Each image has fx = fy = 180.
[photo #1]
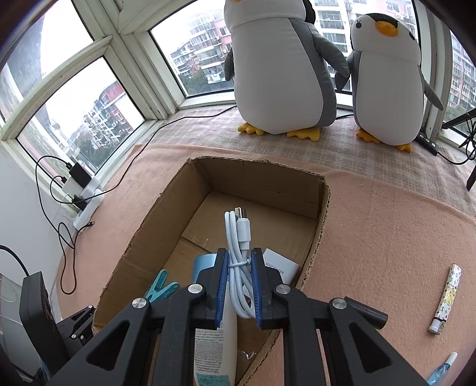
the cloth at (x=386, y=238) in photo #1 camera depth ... 150 millimeters.
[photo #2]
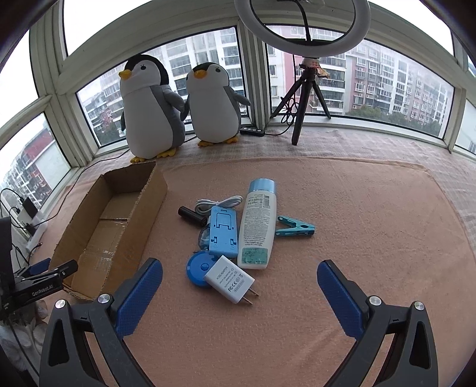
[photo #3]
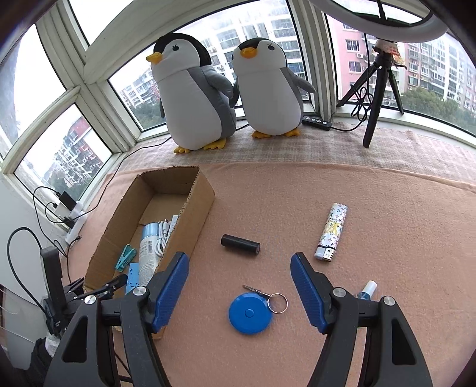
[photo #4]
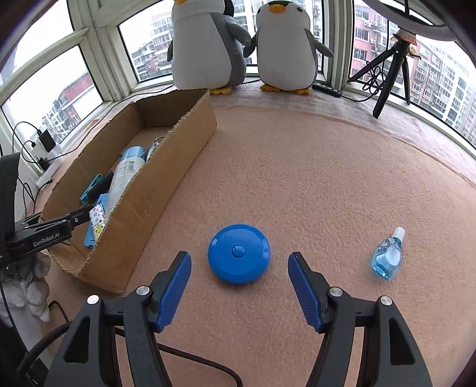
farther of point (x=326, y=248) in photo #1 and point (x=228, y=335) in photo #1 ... Point (x=326, y=248) in photo #1.
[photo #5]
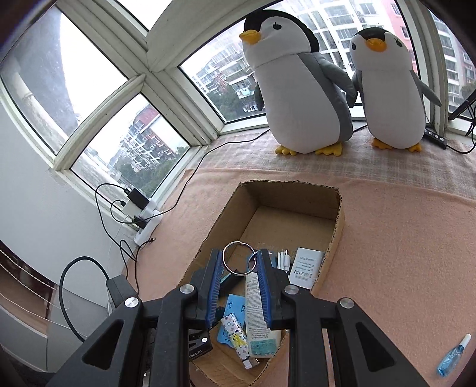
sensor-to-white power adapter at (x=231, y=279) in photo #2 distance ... 188 millimeters.
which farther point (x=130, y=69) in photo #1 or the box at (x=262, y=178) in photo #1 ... Point (x=130, y=69) in photo #1.
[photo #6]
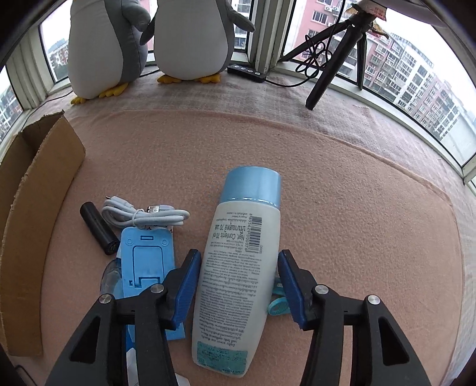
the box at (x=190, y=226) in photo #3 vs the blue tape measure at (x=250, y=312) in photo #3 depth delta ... 69 millimeters.
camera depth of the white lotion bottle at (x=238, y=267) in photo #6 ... 95 millimeters.
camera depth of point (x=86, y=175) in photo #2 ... 500 millimeters.
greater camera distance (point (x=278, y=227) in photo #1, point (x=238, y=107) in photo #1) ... Point (x=238, y=107) in photo #1.
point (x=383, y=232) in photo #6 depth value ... 150 millimeters.
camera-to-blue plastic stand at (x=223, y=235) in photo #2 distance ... 237 millimeters.
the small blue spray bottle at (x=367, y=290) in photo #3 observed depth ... 149 millimeters.
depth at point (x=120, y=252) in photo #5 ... 466 millimeters.
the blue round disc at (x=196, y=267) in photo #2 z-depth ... 218 millimeters.
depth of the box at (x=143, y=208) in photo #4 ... 149 millimeters.
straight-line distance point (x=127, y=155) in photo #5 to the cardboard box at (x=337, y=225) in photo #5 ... 631 millimeters.
